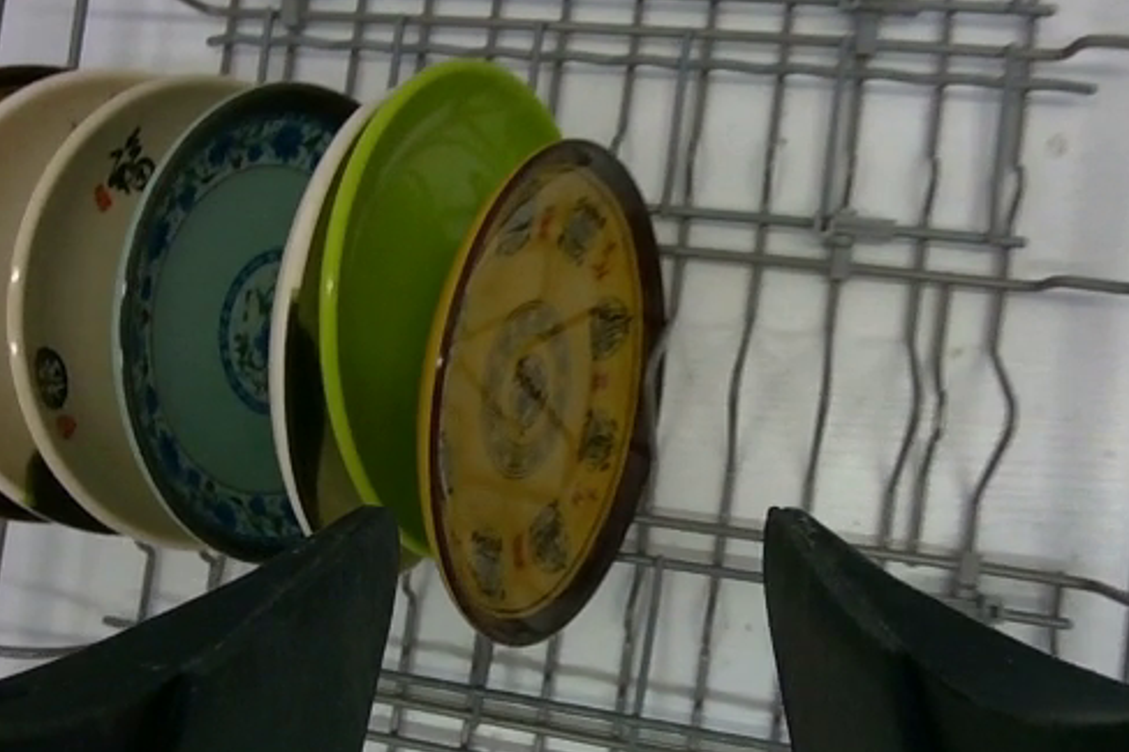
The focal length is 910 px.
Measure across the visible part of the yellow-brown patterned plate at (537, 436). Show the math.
Real size ~ 14.1 cm
Edges: (516, 644), (562, 142)
Size in pixels = sqrt((562 - 516)**2 + (644 - 142)**2) = 504 px
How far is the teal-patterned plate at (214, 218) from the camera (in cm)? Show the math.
Real size ~ 12.5 cm
Edges: (195, 535), (251, 90)
Size in pixels = sqrt((251 - 195)**2 + (535 - 90)**2) = 449 px
Distance = focal length * real size / size in pixels = 910 * 12.5 / 449 = 25.3 cm
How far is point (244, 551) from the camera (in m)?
0.267
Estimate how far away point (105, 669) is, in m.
0.081
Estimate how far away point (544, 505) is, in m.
0.291
